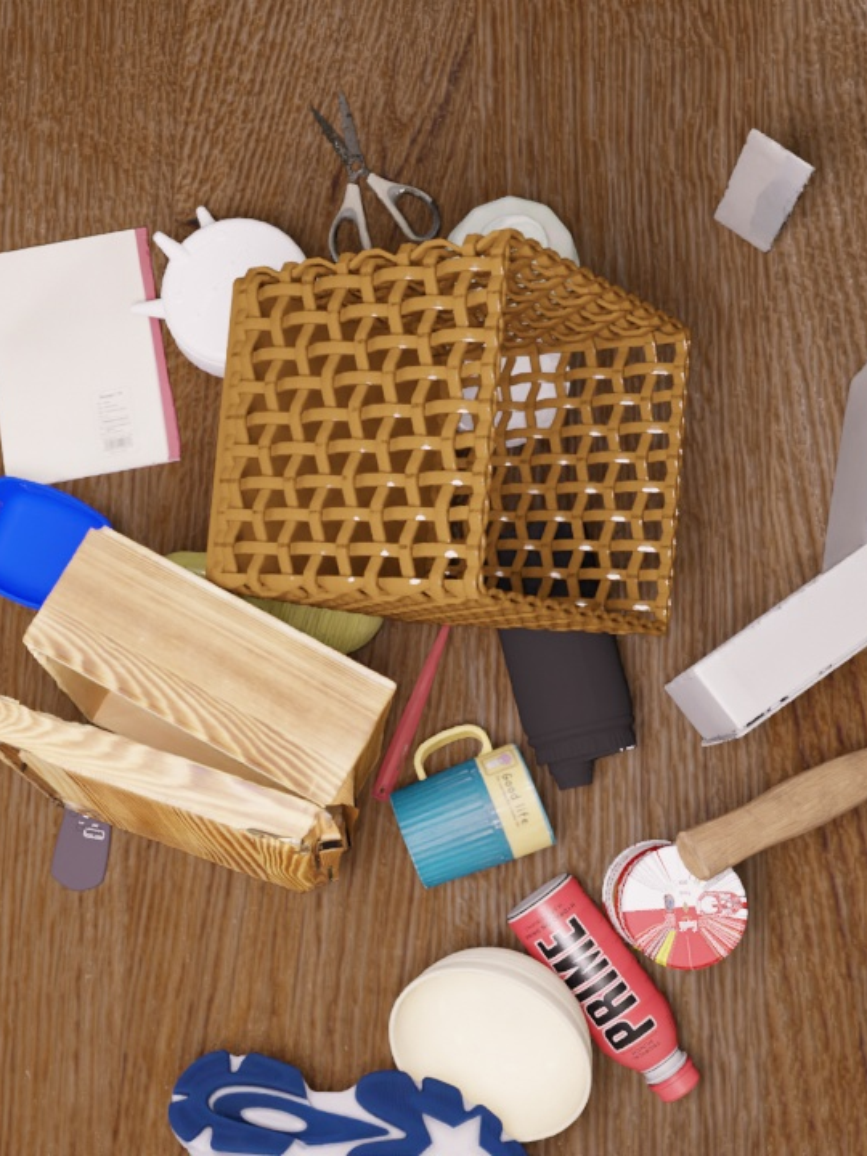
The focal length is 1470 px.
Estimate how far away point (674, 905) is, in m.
1.045
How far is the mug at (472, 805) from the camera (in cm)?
114.0
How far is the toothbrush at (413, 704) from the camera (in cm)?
118.1
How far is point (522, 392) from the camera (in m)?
1.164
